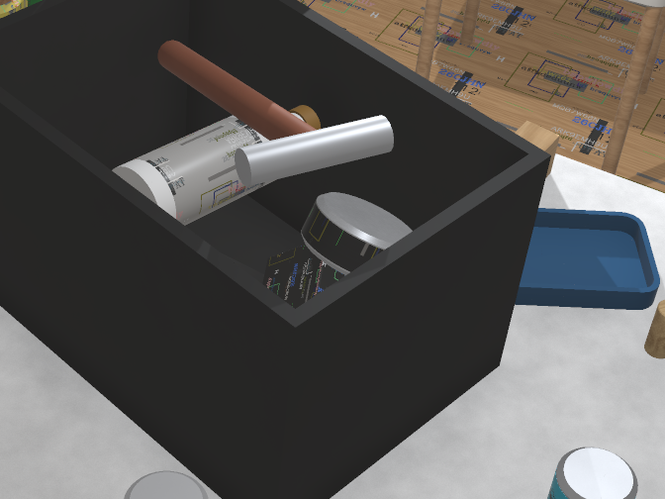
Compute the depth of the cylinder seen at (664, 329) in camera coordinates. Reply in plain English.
Around 46.6 inches.

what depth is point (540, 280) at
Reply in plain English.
It's roughly 49.6 inches from the lens.

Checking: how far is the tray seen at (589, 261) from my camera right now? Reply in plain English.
I'd estimate 50.5 inches.

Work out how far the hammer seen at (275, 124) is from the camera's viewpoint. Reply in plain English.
Estimated at 40.5 inches.

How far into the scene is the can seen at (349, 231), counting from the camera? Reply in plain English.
40.7 inches.

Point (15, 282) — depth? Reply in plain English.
Estimated at 44.9 inches.

